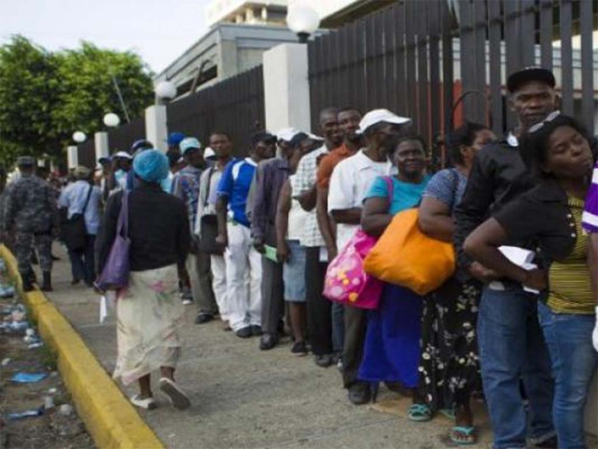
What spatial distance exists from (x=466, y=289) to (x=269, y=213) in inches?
95.8

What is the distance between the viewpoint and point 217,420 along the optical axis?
4230 mm

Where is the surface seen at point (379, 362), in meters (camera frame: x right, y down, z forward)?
(0.47, 0.80, 4.09)

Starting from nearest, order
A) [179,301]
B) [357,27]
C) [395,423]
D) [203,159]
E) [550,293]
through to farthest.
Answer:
[550,293], [395,423], [179,301], [357,27], [203,159]

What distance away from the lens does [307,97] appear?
687 centimetres

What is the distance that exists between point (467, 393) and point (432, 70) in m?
2.39

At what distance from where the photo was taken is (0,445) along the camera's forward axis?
4.53 meters

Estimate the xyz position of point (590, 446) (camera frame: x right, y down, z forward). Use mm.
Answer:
(1462, 1113, 3512)

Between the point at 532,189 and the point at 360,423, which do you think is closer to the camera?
the point at 532,189

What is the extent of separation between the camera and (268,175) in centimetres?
564

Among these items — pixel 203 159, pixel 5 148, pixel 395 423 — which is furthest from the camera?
pixel 5 148

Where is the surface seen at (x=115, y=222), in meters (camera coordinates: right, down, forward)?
(-1.18, -0.01, 4.52)

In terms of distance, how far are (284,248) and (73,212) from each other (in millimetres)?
5056

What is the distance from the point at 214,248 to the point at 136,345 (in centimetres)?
220

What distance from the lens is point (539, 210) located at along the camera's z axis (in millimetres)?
2723

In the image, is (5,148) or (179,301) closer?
(179,301)

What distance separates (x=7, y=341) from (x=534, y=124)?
6.21 m

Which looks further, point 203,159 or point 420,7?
point 203,159

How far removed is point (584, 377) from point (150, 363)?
2688 millimetres

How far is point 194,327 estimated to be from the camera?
683 centimetres

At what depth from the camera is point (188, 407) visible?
14.6 feet

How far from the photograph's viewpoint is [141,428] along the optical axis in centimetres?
406

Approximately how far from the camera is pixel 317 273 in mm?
5027
